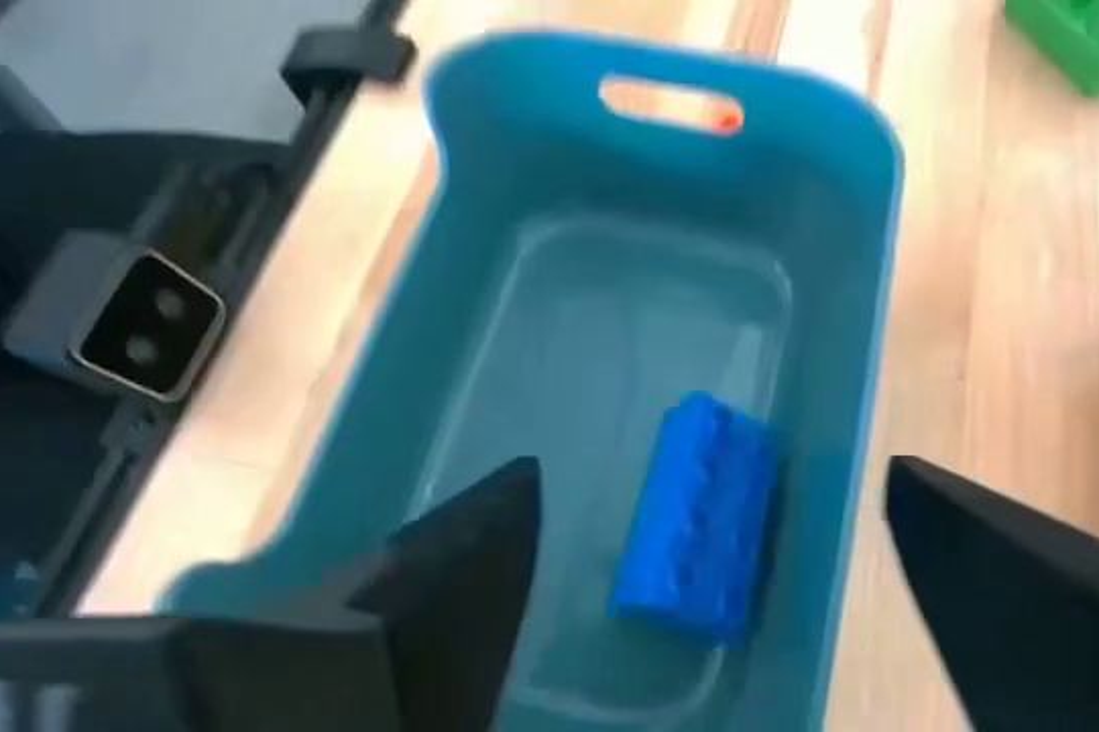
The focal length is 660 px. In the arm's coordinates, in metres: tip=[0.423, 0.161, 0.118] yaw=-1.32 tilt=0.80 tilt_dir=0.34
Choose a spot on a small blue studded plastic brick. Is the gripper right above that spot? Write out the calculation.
Small blue studded plastic brick: at (690, 562)
Spot straight below the gripper: (713, 564)
Gap right in the image ≈ -0.006 m
Gap up in the image ≈ 0.001 m
Image right, in the arm's axes = (cos(yaw), sin(yaw)) = (cos(-1.32), sin(-1.32)) = (0.248, -0.969)
Image up, in the arm's axes = (-sin(yaw), cos(yaw)) = (0.969, 0.248)
Move = gap right · image right + gap up · image up = -0.006 · (0.248, -0.969) + 0.001 · (0.969, 0.248) = (-0.001, 0.006) m
Target = tip + move = (0.423, 0.161) + (-0.001, 0.006) = (0.422, 0.167) m
Distance to move = √((-0.001)² + 0.006²) = 0.006 m
Lined up (within 0.02 m)? 0.006 < 0.02, so yes
